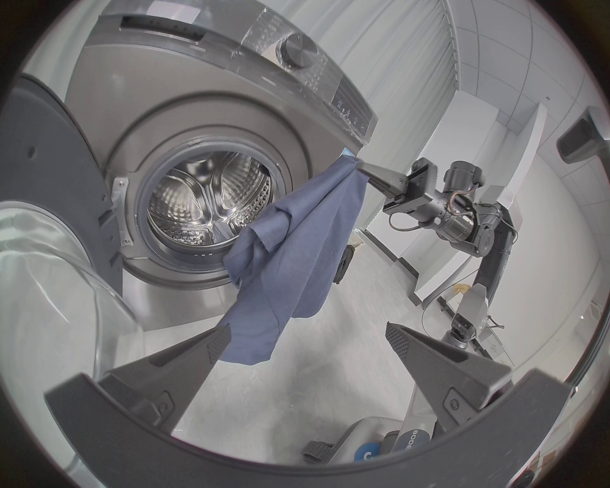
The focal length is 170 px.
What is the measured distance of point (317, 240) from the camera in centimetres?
21.7

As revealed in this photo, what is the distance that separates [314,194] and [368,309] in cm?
117.2

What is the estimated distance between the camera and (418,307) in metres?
1.615

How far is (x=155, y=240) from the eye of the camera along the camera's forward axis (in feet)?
0.873

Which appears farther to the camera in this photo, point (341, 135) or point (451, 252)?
point (451, 252)

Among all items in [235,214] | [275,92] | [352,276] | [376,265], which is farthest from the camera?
[376,265]

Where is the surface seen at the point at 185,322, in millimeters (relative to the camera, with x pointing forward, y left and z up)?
(471, 421, -280)

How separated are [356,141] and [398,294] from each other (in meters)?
1.723

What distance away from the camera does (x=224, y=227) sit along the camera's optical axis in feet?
2.070

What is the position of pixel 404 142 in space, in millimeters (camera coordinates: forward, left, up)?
(1475, -1106, 1121)

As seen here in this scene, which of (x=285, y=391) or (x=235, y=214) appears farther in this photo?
(x=235, y=214)

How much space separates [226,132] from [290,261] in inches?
9.02

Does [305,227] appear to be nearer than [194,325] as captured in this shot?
Yes

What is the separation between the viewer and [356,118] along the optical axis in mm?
315

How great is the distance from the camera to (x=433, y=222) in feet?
0.689

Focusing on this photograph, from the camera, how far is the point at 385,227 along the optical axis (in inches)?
93.58

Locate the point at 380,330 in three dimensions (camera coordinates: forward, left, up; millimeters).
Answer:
(1006, -531, -612)

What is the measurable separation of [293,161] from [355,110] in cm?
19.0

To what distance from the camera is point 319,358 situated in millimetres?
660

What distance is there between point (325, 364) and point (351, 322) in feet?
1.188

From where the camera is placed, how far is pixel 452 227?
0.671 ft

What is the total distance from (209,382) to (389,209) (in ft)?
2.264

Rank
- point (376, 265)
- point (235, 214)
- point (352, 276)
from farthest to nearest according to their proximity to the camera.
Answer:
point (376, 265)
point (352, 276)
point (235, 214)
